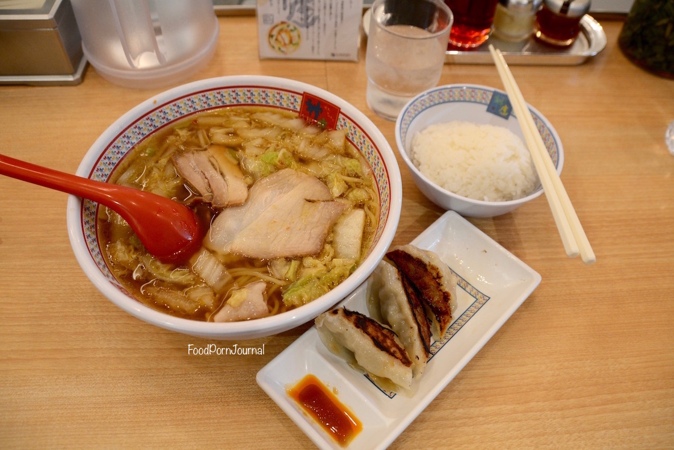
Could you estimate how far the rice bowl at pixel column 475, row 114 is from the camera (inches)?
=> Approximately 19.7 in.
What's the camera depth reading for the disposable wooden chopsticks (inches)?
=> Approximately 16.0 in.
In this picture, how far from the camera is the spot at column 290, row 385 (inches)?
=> Approximately 13.6 in.
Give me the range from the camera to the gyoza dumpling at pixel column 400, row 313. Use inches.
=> Approximately 14.4 in.
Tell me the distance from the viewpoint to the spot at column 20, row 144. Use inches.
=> Approximately 18.7 in.
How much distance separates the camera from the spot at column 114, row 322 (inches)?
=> Approximately 15.0 in.
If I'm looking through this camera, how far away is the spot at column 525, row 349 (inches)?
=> Approximately 15.3 in.
